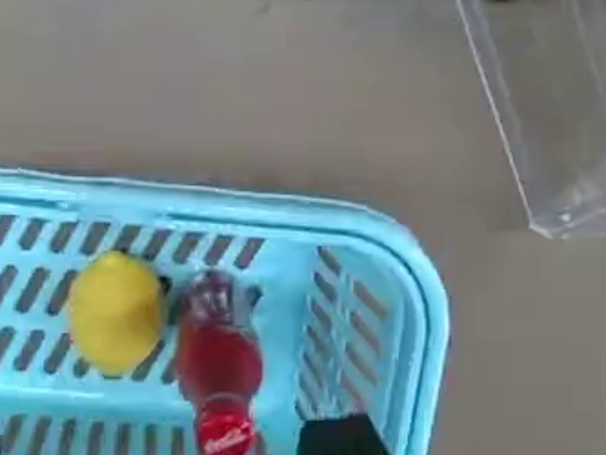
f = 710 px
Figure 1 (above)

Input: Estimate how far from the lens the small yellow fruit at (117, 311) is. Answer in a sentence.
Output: The estimated depth of the small yellow fruit at (117, 311) from the camera is 17.2 inches.
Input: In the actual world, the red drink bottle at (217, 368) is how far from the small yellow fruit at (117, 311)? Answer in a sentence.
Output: Measured point to point, the red drink bottle at (217, 368) and the small yellow fruit at (117, 311) are 4.0 inches apart.
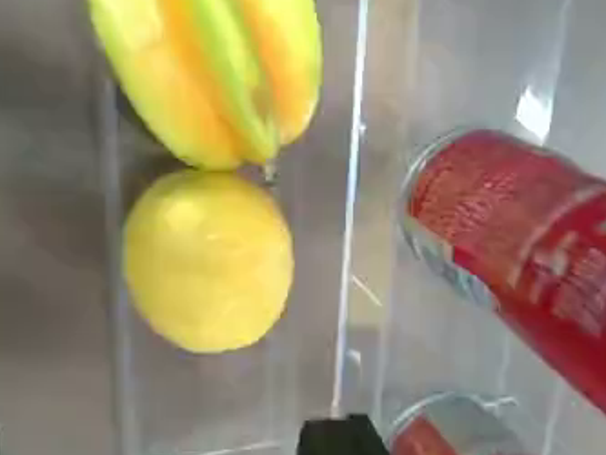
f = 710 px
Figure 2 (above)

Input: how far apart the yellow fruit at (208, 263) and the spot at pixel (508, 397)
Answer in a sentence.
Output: The straight-line distance between the yellow fruit at (208, 263) and the spot at pixel (508, 397) is 9.4 inches.
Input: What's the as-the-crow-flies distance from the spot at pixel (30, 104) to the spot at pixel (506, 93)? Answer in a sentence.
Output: The vector from the spot at pixel (30, 104) to the spot at pixel (506, 93) has a length of 8.3 inches.
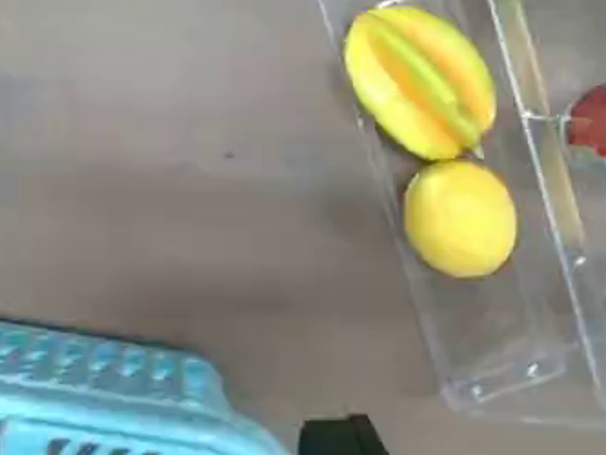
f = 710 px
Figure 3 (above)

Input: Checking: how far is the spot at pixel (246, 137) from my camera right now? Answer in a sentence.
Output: The distance between the camera and the spot at pixel (246, 137) comes out to 18.4 inches.
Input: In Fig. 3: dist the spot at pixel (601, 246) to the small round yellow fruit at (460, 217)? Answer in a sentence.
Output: The Euclidean distance from the spot at pixel (601, 246) to the small round yellow fruit at (460, 217) measures 5.5 inches.
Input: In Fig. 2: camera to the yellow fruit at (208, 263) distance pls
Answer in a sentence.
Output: Looking through the camera, the yellow fruit at (208, 263) is about 9.7 inches away.
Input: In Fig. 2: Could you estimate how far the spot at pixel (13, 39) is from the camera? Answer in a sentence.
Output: The camera is separated from the spot at pixel (13, 39) by 9.8 inches.
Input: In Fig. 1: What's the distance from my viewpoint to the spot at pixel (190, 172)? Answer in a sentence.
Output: In camera coordinates, the spot at pixel (190, 172) has a depth of 19.0 inches.
